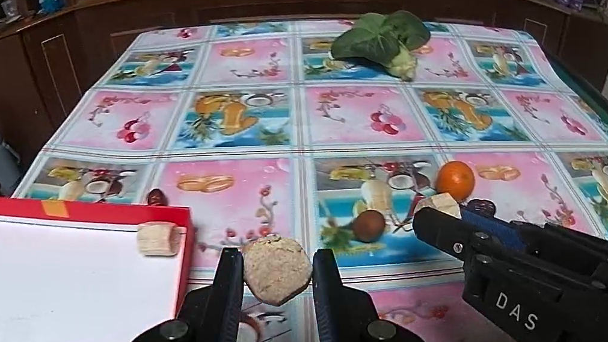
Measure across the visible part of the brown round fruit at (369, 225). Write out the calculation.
Actual span ≈ 2.8 cm
Endpoints: (356, 240), (381, 212)
Span in pixels = √((381 - 356)² + (240 - 212)²) = 38 px
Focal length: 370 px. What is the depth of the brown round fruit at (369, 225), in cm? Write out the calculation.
Distance = focal length × actual span / span in pixels = 370 × 2.8 / 38 = 27.3 cm
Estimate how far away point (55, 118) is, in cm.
139.1
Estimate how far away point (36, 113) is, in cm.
134.1
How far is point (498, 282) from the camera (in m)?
0.12
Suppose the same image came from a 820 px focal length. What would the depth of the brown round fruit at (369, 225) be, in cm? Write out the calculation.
Distance = focal length × actual span / span in pixels = 820 × 2.8 / 38 = 60.4 cm
